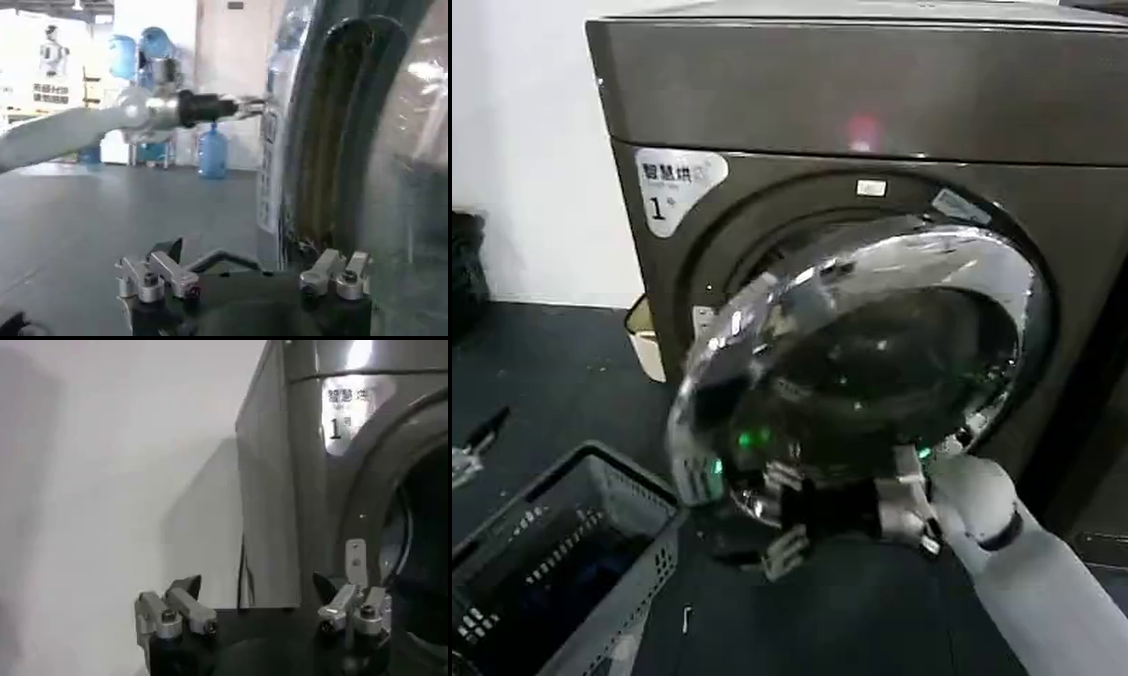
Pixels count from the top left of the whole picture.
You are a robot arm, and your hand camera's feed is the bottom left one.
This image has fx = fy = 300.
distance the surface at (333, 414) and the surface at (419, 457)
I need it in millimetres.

170 millimeters

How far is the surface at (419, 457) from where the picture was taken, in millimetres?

478 millimeters

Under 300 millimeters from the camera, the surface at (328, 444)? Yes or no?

no

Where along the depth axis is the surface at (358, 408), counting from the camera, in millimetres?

454 millimeters

